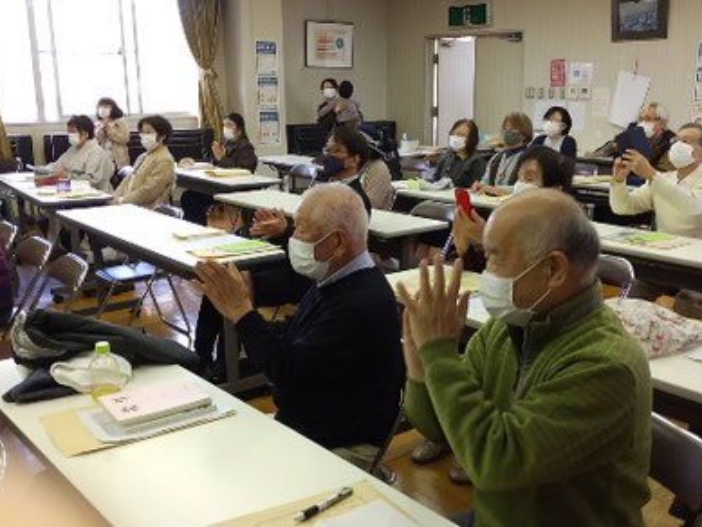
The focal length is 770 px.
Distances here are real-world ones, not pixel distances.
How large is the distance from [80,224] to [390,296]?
3044mm

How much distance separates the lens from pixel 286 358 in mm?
2014

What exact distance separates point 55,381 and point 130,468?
19.0 inches

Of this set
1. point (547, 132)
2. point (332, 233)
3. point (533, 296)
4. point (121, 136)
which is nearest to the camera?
point (533, 296)

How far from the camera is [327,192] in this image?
2.25 meters

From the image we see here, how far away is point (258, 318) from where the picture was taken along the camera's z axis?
6.65 ft

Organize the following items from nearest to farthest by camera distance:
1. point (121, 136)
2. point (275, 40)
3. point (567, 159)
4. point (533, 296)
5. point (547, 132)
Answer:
point (533, 296), point (567, 159), point (547, 132), point (121, 136), point (275, 40)

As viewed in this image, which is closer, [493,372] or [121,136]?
[493,372]

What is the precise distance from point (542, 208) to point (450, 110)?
9349 mm

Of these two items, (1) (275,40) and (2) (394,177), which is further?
(1) (275,40)

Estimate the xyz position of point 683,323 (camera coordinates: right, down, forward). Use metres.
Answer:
(0.99, 0.18, 2.25)

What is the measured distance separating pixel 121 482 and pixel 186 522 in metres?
0.21

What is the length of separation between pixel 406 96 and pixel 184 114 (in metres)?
3.12

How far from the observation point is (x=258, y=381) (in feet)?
12.1

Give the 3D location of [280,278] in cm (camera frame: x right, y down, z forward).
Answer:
(-30, 6, 325)

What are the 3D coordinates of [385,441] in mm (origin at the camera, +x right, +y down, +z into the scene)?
(92, 475, 2045)

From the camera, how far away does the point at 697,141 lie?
3751 mm

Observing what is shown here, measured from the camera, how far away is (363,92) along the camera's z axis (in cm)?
1086

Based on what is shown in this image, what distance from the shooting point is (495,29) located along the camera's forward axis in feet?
30.6

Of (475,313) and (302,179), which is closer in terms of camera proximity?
(475,313)

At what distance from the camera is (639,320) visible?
2.22 m

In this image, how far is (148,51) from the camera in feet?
30.4

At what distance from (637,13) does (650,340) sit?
6.57 metres
